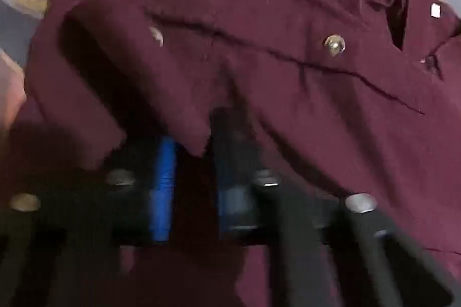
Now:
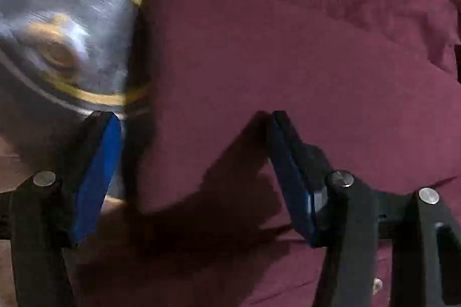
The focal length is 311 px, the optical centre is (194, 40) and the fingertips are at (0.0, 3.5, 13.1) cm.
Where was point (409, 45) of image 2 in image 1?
out of view
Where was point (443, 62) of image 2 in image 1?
[359, 12]
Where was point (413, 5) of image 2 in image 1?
out of view
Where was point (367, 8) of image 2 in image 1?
out of view
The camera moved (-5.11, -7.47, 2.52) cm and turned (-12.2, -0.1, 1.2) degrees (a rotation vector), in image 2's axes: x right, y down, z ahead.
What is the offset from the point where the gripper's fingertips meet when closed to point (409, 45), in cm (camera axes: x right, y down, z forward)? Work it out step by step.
In image 1: out of view, so can't triangulate
Estimated depth: about 14.7 cm
Right of the camera: about 12.3 cm
Down from the camera: about 0.3 cm
Offset = (right, down, depth) - fingertips = (12.3, 0.3, 14.7) - (0.0, 3.5, 13.1) = (12.3, -3.2, 1.6) cm
Between the fingers? no
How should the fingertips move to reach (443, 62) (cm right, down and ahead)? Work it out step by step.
In image 1: (359, 12)
Lens distortion: too large to triangulate
Estimated depth: about 15.9 cm
Right of the camera: about 16.7 cm
Down from the camera: about 1.5 cm
Offset = (right, down, depth) - fingertips = (16.7, 1.5, 15.9) - (0.0, 3.5, 13.1) = (16.7, -2.0, 2.8) cm
Between the fingers? no
